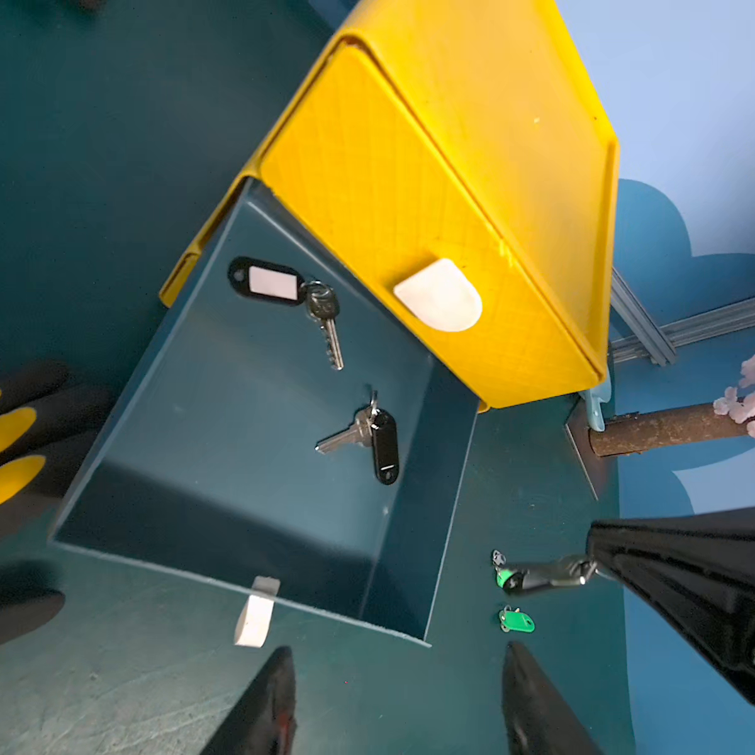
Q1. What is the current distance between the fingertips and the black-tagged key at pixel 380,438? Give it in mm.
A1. Roughly 189 mm.

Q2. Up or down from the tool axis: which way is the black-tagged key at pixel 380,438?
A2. Down.

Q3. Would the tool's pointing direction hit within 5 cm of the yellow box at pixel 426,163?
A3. No.

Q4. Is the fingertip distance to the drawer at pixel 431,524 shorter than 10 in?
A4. Yes.

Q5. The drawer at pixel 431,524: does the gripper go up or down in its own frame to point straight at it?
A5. Down.

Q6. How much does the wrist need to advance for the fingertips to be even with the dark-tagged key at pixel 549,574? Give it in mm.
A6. Roughly 75 mm.

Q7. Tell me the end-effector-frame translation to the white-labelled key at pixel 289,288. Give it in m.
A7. 0.066 m left, 0.031 m up and 0.188 m forward.

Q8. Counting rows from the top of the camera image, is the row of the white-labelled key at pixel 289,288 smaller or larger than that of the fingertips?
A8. Smaller.

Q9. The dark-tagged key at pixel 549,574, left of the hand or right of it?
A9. Right.

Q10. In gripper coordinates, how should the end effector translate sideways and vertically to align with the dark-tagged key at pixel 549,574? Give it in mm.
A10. 67 mm right and 63 mm down.

